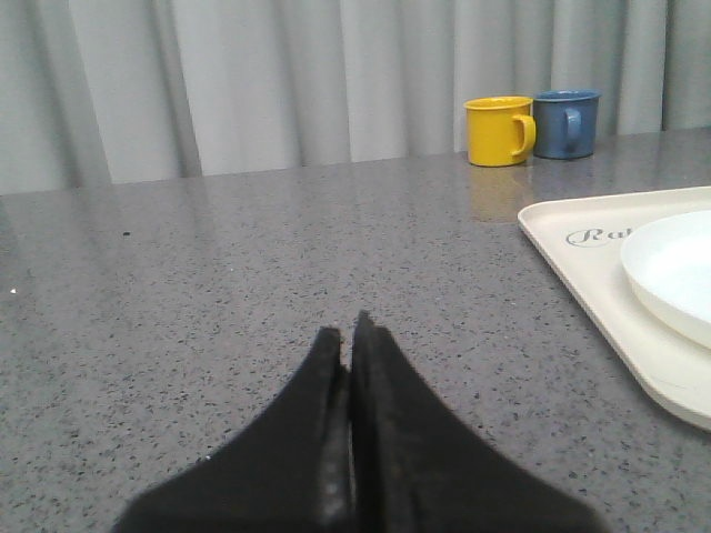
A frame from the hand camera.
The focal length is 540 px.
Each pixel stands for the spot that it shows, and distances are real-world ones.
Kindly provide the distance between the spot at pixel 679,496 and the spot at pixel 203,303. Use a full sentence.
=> The spot at pixel 679,496 and the spot at pixel 203,303 sit about 28.2 centimetres from each other.
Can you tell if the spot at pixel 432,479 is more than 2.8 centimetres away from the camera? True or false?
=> True.
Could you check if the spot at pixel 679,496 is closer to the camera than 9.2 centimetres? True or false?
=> False.
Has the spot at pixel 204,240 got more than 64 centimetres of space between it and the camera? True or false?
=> False.
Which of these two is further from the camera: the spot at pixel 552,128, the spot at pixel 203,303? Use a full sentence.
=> Of the spot at pixel 552,128 and the spot at pixel 203,303, the one sitting further away is the spot at pixel 552,128.
